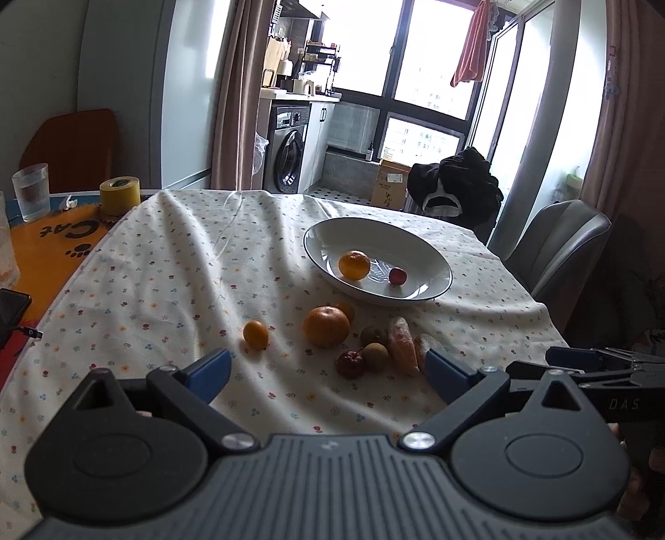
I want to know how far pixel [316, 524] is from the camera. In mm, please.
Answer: Roughly 38 mm.
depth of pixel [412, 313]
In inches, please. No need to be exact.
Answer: Looks like 15 in.
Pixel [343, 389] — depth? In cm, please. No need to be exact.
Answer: I'd estimate 27 cm.
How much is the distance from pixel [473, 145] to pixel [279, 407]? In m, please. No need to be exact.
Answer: About 2.73 m.
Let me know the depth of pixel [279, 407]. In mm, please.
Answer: Close to 232 mm.
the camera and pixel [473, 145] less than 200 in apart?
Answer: yes
